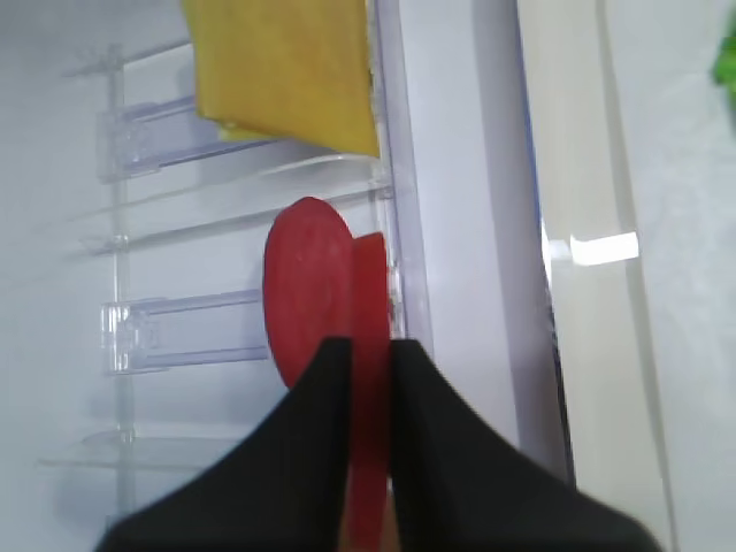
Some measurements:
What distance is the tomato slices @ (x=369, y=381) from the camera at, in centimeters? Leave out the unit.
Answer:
11.0
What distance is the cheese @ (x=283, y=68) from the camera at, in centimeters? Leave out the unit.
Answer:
21.4
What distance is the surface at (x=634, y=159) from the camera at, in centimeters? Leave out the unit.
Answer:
22.1
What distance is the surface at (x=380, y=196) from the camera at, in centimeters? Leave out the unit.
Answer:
26.3
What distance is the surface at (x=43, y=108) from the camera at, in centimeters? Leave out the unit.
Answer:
35.4
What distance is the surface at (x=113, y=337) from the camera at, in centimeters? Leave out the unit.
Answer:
31.6
